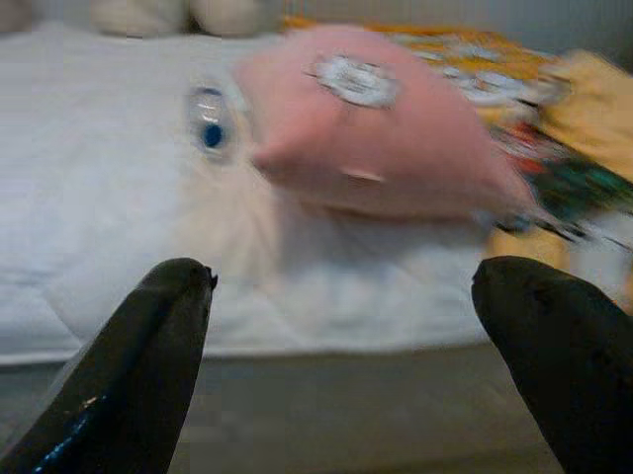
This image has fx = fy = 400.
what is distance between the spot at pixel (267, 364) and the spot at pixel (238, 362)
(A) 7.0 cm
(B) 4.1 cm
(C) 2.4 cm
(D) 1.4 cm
C
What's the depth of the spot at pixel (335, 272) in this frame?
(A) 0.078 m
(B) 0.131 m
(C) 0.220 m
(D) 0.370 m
D
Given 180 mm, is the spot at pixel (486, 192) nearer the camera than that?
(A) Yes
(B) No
B
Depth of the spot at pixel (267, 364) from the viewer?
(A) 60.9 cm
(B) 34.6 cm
B
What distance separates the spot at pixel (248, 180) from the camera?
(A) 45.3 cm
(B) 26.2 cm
A
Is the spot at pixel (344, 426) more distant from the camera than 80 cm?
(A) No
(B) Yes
A
